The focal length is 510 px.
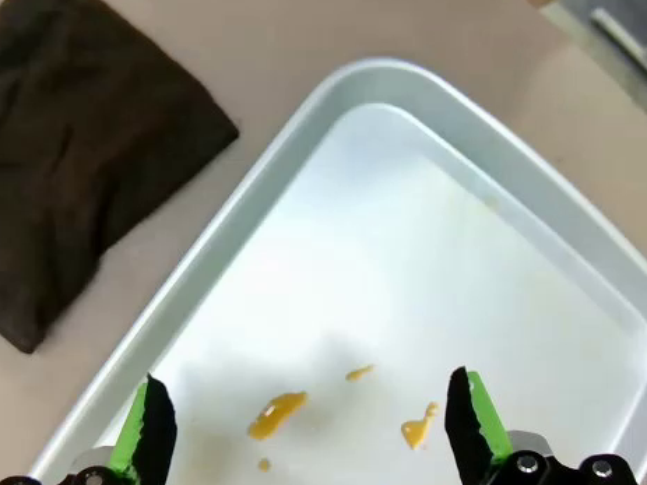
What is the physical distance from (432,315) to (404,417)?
0.055 metres

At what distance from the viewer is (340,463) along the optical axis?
0.794 ft

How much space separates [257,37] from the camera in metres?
0.271

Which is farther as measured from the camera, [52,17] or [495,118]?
[495,118]

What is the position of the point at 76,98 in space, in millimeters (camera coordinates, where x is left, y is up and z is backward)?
(127, 75, -235)

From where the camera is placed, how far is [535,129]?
0.300 meters

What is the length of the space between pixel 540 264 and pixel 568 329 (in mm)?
43

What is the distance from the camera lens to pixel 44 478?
0.186 m

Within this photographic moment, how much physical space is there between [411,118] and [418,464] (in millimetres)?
189

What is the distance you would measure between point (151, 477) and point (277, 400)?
0.138 meters

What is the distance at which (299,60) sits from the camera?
274mm

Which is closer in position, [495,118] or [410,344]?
[410,344]

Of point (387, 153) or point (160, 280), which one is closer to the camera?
point (160, 280)

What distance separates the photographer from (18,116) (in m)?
0.226

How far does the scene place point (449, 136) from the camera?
27.8cm

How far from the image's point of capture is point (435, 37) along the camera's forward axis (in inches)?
11.64

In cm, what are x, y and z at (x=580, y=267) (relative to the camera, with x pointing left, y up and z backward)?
(-16.0, -1.6, -28.9)

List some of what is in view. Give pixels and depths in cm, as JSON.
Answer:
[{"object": "metal tray", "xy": [401, 73], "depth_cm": 25.8}]
